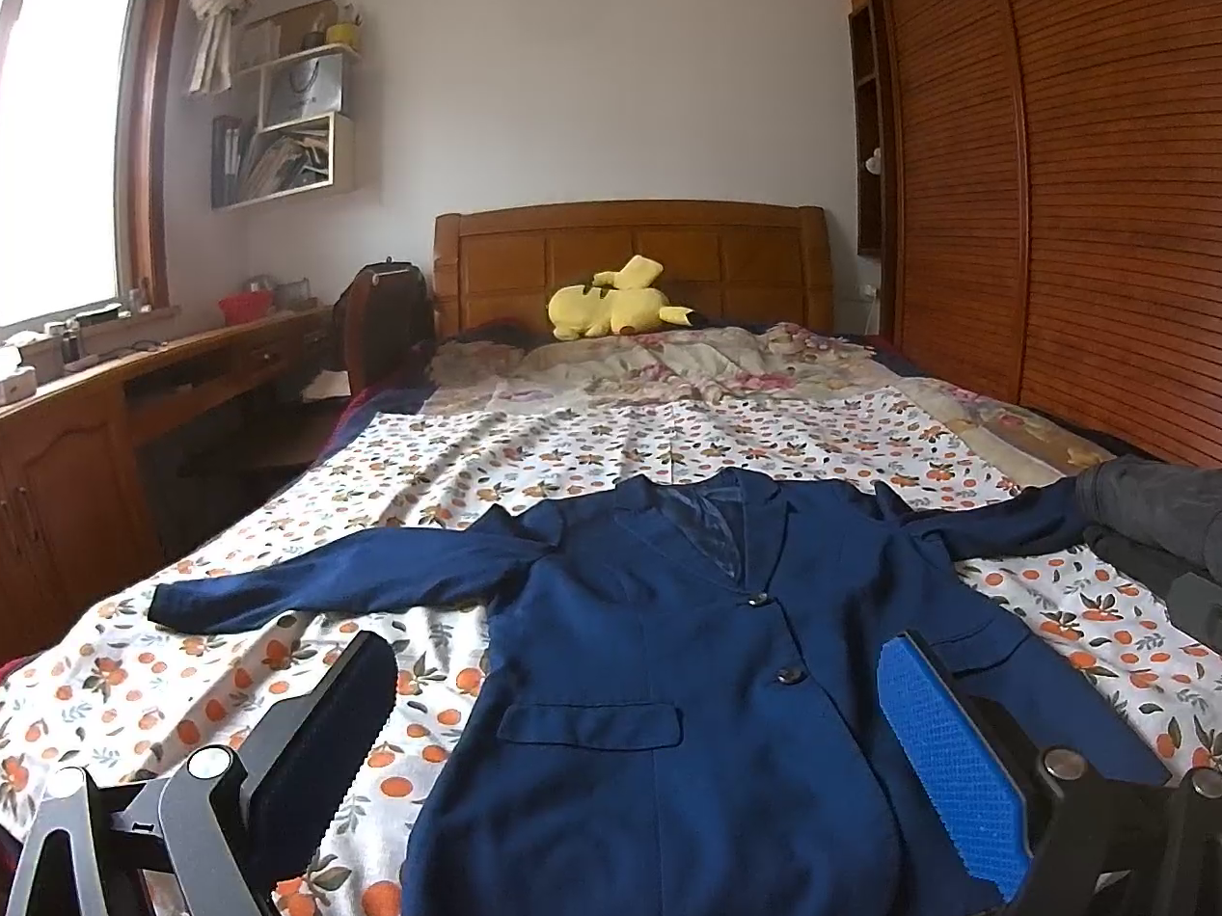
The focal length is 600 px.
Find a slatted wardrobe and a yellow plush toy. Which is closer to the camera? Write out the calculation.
Slatted wardrobe: at (1115, 246), depth ≈ 81.2 cm
Yellow plush toy: at (622, 302), depth ≈ 193.0 cm
Depths: 81.2 < 193.0
Closer to the camera: slatted wardrobe
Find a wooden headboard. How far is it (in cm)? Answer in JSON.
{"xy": [746, 263], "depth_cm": 210.3}
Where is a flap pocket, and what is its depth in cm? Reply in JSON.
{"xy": [643, 724], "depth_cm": 40.9}
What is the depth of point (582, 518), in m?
0.76
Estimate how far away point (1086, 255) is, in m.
0.90
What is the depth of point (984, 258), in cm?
128.9
